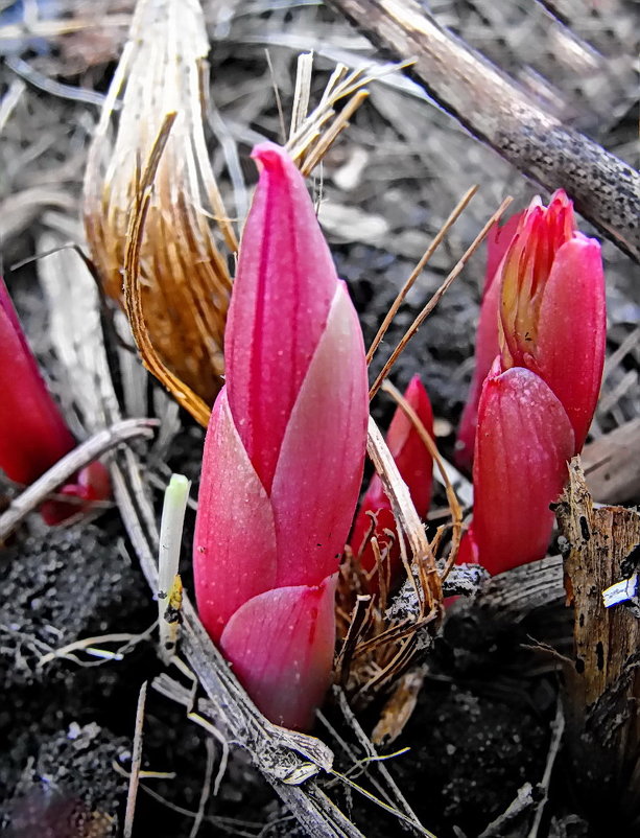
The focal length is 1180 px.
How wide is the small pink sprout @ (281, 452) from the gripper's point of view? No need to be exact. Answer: ~0.02 m
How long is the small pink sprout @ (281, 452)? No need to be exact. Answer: ~0.06 m
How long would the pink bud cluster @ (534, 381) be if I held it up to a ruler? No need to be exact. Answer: ~0.05 m
